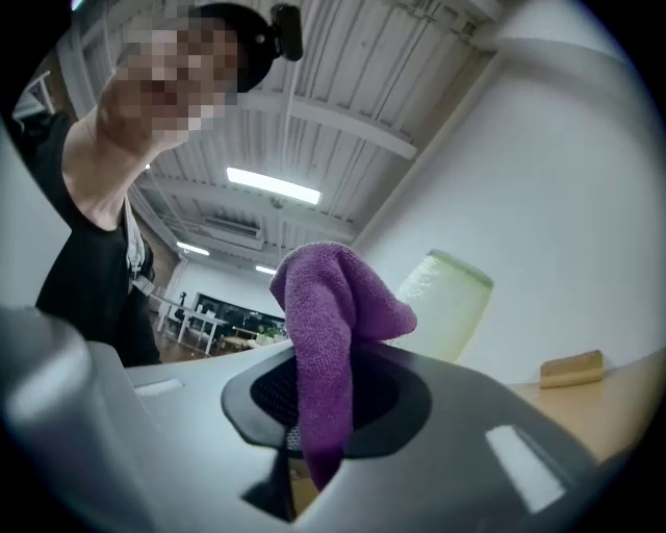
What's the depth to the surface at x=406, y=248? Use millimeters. 1433 millimeters.
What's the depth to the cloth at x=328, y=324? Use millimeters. 73 millimeters.
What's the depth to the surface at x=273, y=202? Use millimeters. 1960 millimeters.
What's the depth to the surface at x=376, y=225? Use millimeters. 2161 millimeters.
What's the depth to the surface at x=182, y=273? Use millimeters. 3501 millimeters.
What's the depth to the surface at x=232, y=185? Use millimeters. 2363 millimeters.
